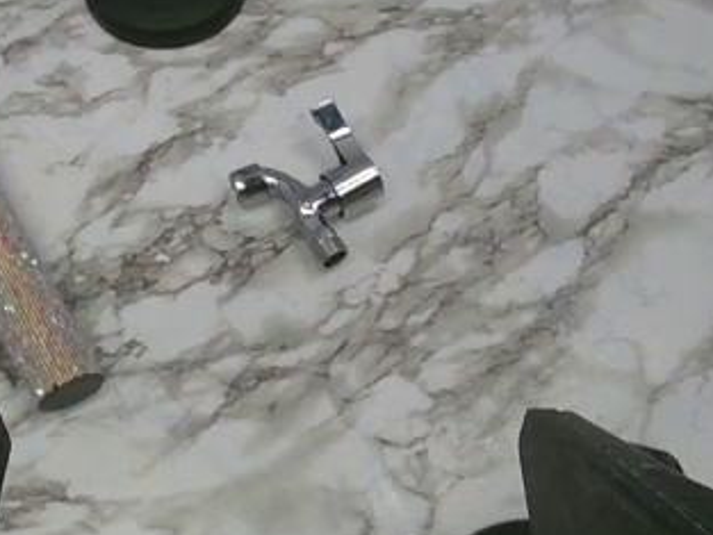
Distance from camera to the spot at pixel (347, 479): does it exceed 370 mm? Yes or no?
Yes
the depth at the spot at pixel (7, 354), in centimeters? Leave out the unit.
46.9
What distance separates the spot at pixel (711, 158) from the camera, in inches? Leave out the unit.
23.3
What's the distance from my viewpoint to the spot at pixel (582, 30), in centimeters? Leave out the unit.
62.8
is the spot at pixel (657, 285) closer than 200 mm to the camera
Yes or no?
No
